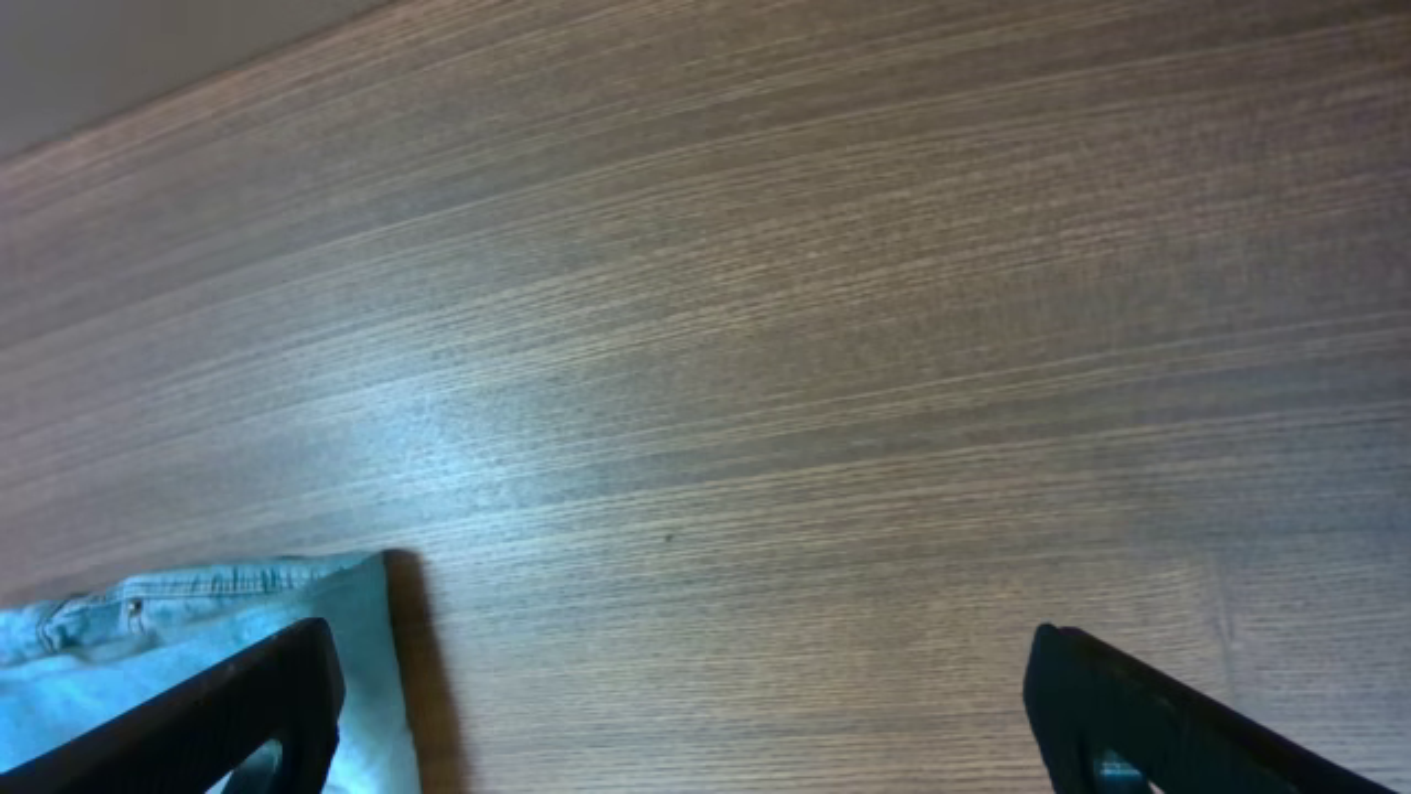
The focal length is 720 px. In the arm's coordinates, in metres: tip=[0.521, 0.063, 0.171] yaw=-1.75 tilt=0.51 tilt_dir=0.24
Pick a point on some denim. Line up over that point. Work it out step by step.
Denim: pixel (100, 649)
Where the gripper would land: (807, 504)
Error right in the picture ≈ -0.329 m
Error up in the picture ≈ -0.078 m
Picture right, in the arm's axes = (cos(yaw), sin(yaw)) = (cos(-1.75), sin(-1.75)) = (-0.178, -0.984)
Picture up, in the arm's axes = (-sin(yaw), cos(yaw)) = (0.984, -0.178)
Move = error right × picture right + error up × picture up = -0.329 × (-0.178, -0.984) + (-0.078) × (0.984, -0.178) = (-0.018, 0.338) m
Target = tip + move = (0.521, 0.063) + (-0.018, 0.338) = (0.503, 0.401) m
Length of the move = √((-0.018)² + 0.338²) = 0.338 m
Lined up already (within 0.02 m)? 0.338 ≥ 0.02, so no
